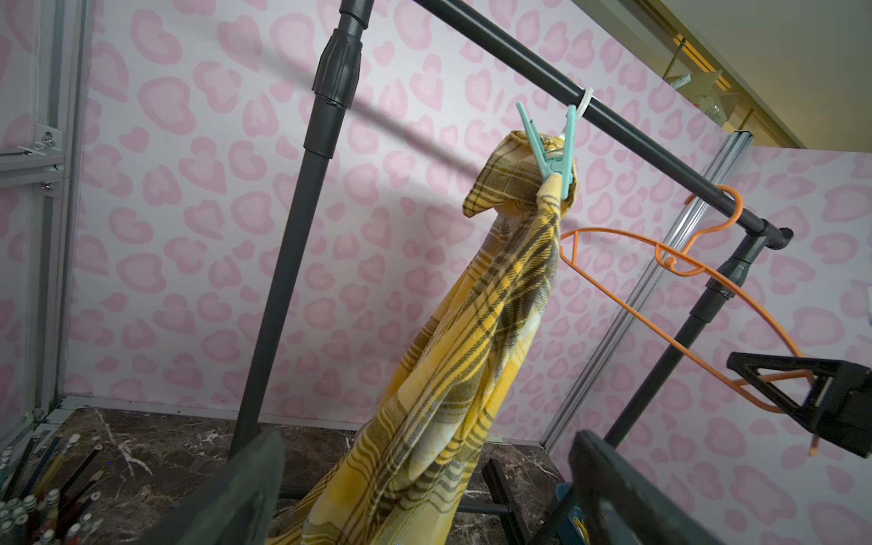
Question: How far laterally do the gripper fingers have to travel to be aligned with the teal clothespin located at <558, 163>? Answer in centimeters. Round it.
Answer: Estimate: 9 cm to the right.

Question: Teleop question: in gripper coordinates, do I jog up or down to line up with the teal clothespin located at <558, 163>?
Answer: Go up.

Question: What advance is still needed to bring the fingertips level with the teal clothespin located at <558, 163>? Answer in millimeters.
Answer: 161 mm.

